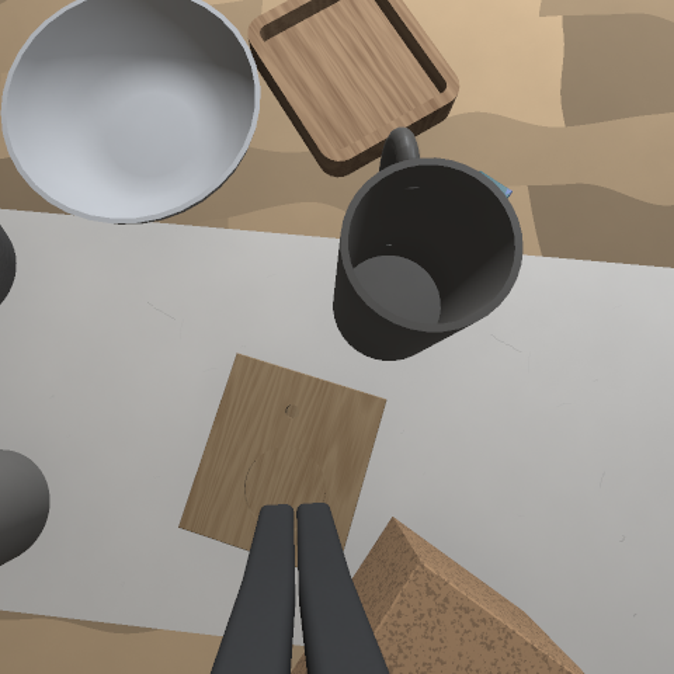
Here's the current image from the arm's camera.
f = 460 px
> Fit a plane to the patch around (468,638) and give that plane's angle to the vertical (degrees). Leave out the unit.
90
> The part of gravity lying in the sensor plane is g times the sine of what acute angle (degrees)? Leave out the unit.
9
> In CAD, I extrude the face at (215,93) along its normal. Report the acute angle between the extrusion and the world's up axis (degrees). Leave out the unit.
31
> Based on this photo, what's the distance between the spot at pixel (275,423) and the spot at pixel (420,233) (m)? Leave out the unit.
0.131
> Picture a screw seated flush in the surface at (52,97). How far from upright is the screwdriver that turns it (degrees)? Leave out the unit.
46
